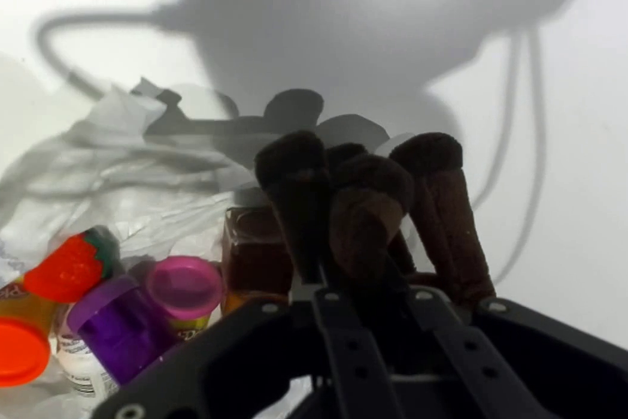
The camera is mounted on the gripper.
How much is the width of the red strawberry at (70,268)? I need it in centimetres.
Looks like 3.1cm.
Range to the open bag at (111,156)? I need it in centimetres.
I'd estimate 23.4cm.
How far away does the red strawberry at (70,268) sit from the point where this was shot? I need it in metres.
The camera is 0.260m from the red strawberry at (70,268).
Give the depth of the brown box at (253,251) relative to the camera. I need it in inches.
Estimated at 10.5in.
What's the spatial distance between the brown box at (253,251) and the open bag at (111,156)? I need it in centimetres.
9.7cm
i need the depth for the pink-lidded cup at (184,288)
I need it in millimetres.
Roughly 286mm from the viewpoint.
